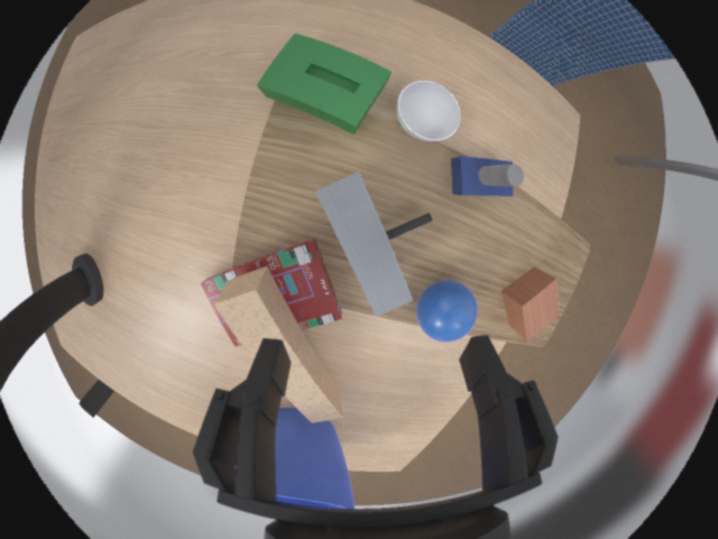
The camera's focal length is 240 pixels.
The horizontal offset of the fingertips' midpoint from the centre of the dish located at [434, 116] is 173 mm.
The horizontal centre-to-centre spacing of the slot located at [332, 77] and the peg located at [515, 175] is 174 mm.
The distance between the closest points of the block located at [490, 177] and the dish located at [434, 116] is 22 mm.
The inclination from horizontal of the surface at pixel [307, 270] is 0 degrees.
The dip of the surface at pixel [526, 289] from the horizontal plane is 90 degrees.
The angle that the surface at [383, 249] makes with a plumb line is 90 degrees.
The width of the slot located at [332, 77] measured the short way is 12 mm.
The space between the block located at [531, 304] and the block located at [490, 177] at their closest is 117 mm.
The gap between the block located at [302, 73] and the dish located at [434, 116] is 17 mm.
